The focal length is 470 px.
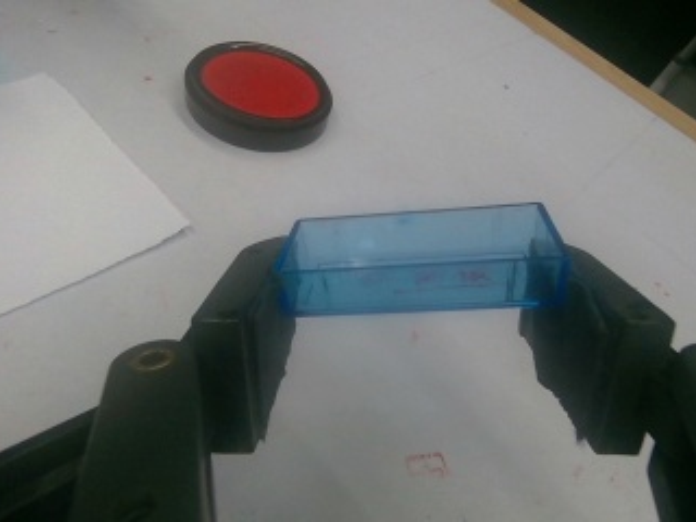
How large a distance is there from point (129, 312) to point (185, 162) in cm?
7.3

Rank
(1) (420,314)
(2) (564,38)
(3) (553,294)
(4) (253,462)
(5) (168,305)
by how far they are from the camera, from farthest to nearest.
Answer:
(2) (564,38) → (1) (420,314) → (5) (168,305) → (4) (253,462) → (3) (553,294)

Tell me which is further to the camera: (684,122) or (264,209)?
(684,122)

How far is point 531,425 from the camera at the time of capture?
0.165 m

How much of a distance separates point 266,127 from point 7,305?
11.5 cm

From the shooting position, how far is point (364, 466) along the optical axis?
0.470ft

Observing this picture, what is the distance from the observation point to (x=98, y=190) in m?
0.181

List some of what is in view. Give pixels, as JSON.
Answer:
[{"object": "clear blue cap", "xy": [423, 259]}]

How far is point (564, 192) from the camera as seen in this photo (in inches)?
10.12

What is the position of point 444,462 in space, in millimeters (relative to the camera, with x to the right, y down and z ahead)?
(31, 64, 150)

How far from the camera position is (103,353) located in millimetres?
145

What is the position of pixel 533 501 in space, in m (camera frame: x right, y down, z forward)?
(0.060, 0.078, 0.149)

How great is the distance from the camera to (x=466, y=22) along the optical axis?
36.0 centimetres

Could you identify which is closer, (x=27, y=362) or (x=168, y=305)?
(x=27, y=362)

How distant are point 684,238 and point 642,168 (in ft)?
0.193

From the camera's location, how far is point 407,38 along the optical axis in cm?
31.9

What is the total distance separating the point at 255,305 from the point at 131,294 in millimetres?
110

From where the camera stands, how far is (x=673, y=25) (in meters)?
1.279
